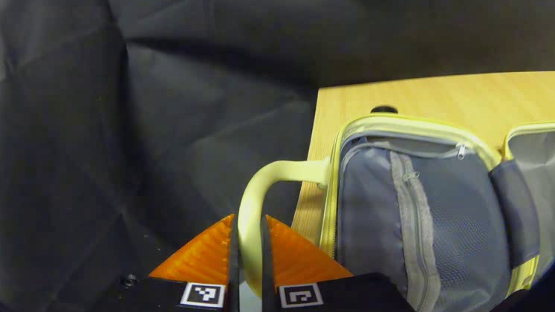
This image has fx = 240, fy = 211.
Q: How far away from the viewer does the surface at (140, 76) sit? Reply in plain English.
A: That's 46.8 cm.
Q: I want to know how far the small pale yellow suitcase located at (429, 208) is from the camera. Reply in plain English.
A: About 22.3 cm from the camera.
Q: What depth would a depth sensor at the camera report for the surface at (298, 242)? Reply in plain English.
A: 12.0 cm.
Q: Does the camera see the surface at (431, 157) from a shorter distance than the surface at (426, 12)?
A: yes
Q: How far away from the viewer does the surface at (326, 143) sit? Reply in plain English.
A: The surface at (326, 143) sits about 44.3 cm away.
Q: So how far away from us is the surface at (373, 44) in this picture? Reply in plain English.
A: 44.1 cm.
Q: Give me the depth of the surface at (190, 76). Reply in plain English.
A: The depth is 50.0 cm.
